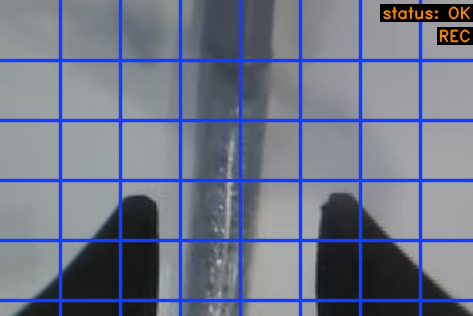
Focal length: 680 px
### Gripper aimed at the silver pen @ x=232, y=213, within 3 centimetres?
yes

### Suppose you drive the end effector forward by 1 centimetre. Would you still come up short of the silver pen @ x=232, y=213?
yes

